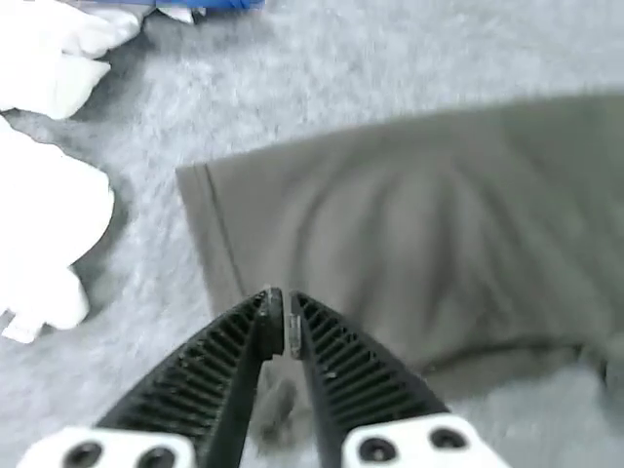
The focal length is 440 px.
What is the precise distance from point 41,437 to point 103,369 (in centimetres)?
4.5

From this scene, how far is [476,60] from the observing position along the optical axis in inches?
11.16

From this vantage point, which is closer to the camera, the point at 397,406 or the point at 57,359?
the point at 397,406

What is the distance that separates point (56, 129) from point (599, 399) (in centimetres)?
34.7

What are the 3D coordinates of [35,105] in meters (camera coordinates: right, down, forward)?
(-0.158, -0.073, 0.265)

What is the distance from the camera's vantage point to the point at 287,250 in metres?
0.255

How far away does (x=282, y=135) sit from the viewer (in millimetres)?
272

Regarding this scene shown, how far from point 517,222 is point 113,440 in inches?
9.72

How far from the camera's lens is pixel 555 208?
261 mm

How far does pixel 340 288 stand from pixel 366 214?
0.046m

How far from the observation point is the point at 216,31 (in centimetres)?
28.9

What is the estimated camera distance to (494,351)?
0.243 m

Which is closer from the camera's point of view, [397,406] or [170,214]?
[397,406]

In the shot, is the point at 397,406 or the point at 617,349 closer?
the point at 397,406

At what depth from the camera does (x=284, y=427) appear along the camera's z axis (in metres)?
0.232

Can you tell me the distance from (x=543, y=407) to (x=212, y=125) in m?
0.246

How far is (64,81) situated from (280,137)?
13.2cm

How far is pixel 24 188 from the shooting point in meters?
0.263

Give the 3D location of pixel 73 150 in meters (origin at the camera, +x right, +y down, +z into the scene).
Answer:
(-0.137, -0.047, 0.269)

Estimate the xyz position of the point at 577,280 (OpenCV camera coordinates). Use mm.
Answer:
(156, 29, 251)

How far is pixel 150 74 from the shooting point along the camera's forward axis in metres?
0.282
